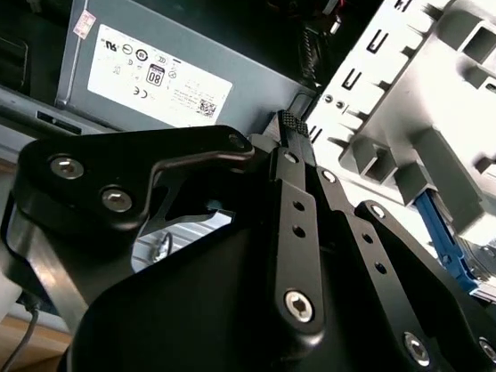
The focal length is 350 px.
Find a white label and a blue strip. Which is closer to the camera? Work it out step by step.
White label: at (134, 74), depth ≈ 20.3 cm
Blue strip: at (450, 254), depth ≈ 31.4 cm
Depths: 20.3 < 31.4
Closer: white label
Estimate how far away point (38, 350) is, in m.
0.935
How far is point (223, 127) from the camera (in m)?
0.119
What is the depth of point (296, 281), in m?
0.068
